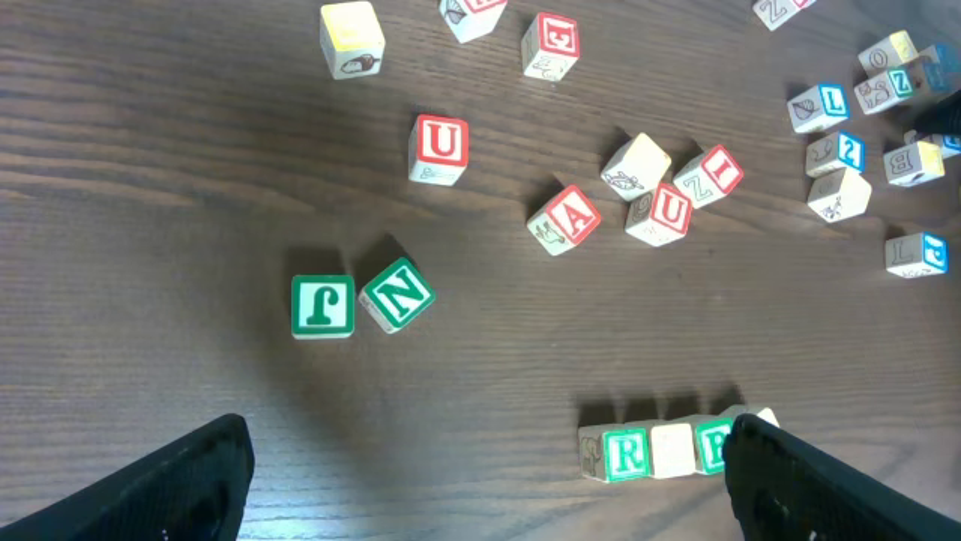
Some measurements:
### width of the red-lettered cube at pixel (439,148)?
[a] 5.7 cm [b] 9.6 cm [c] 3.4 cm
c

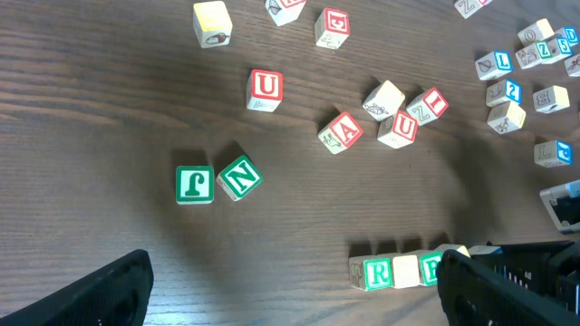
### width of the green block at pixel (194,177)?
3.0 cm.

